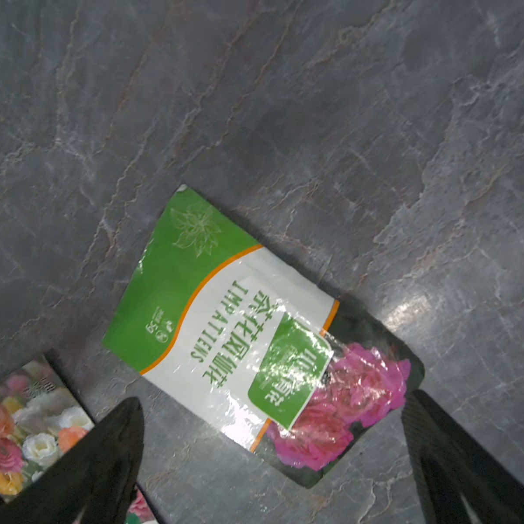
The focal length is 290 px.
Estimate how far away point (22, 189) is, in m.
0.16
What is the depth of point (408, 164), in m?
0.13
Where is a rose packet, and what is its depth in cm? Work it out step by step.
Pixel: (278, 363)
Edge pixels: (138, 263), (370, 426)
Span in pixels = sqrt((370 - 138)^2 + (426 - 263)^2) = 284 px
Real span: about 14.6 cm
Depth = focal length * real span / span in pixels = 290 * 14.6 / 284 = 14.9 cm
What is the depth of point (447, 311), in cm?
13.8
